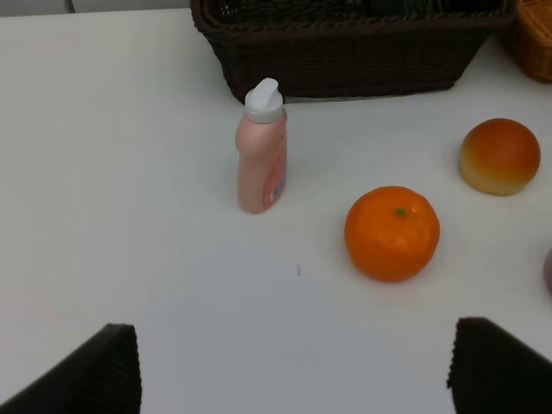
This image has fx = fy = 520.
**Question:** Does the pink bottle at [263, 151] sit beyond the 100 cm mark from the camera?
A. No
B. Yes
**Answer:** A

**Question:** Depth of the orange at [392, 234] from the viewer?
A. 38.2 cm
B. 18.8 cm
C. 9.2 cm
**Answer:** A

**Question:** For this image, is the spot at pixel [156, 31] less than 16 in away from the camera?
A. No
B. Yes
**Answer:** A

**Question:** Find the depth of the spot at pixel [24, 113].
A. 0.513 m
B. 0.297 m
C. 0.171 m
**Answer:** A

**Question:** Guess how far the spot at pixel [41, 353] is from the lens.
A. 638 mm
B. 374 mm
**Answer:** B

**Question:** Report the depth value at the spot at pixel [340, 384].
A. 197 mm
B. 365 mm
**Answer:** B

